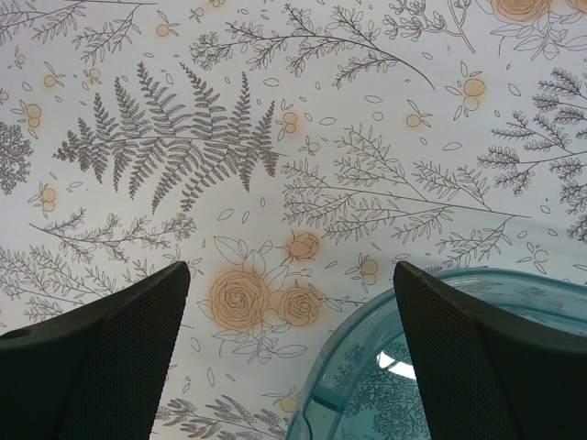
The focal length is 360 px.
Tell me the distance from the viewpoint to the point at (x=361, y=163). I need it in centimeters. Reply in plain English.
Measured from the camera, the point at (x=361, y=163) is 23.1 cm away.
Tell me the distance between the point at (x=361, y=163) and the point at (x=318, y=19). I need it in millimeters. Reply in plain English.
Taking depth into account, the point at (x=361, y=163) and the point at (x=318, y=19) are 97 mm apart.
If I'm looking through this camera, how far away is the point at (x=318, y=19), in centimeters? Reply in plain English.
From where the picture was taken, the point at (x=318, y=19) is about 23.1 cm away.
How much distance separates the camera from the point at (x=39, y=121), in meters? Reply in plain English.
In camera coordinates, the point at (x=39, y=121) has a depth of 0.250 m.
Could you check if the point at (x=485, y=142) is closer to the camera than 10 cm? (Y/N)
N
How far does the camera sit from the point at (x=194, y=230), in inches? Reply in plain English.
Looking through the camera, the point at (x=194, y=230) is about 9.5 in away.
